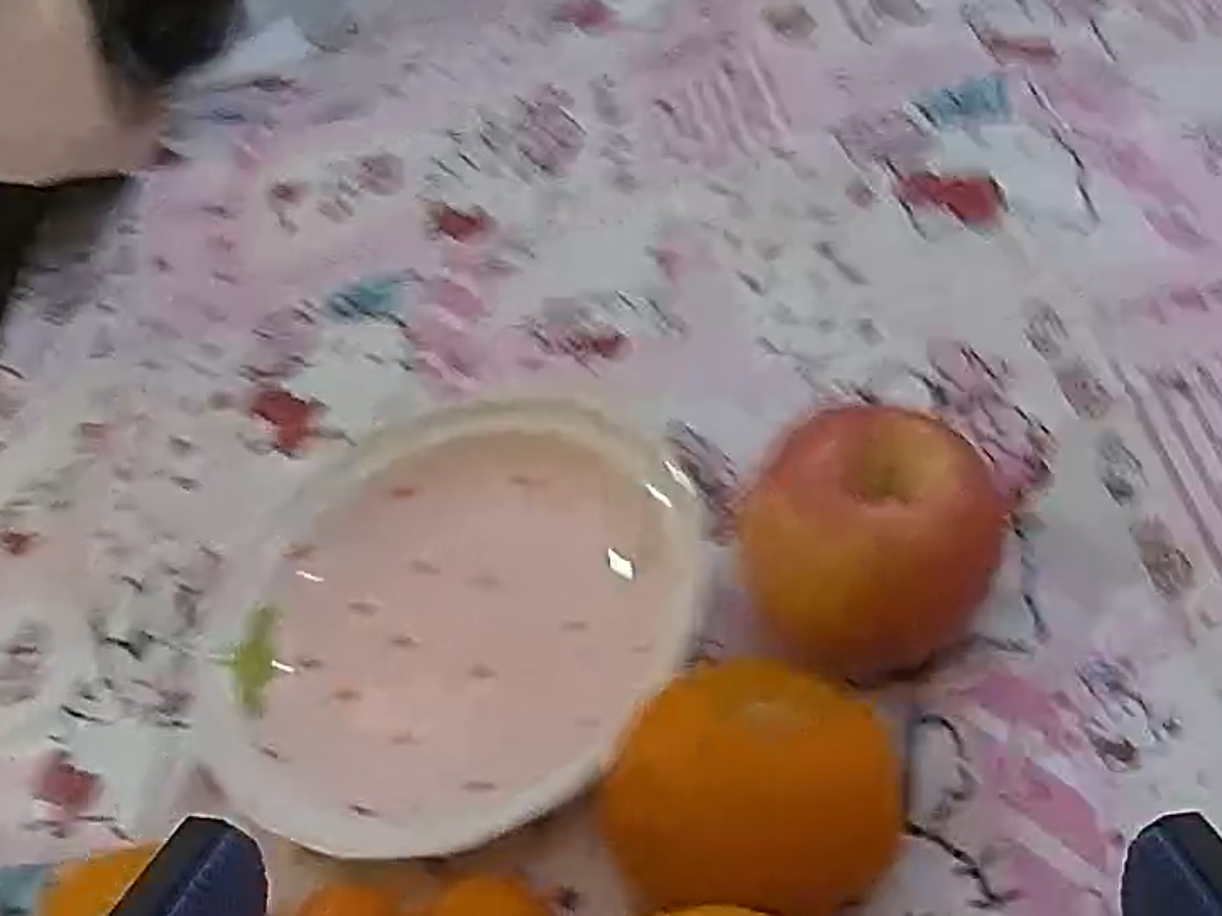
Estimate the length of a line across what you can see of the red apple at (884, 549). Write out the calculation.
Real size: about 7.9 cm
Edge pixels: (748, 481), (982, 599)
Size in the image = sqrt((982 - 748)^2 + (599 - 481)^2) = 262 px
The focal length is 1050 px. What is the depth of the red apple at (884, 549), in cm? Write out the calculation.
Depth = focal length * real size / size in the image = 1050 * 7.9 / 262 = 31.7 cm
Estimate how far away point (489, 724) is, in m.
0.35
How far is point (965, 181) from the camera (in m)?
0.45
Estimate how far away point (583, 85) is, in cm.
60.5
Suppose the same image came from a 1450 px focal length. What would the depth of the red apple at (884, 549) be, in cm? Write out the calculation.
Depth = focal length * real size / size in the image = 1450 * 7.9 / 262 = 43.7 cm
